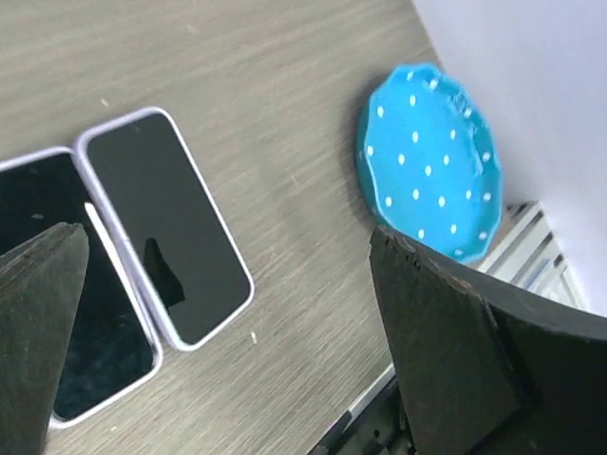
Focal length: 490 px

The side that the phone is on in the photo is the left.
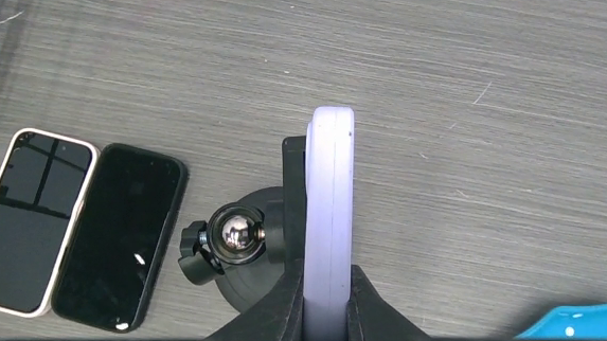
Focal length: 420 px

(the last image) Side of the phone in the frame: left.
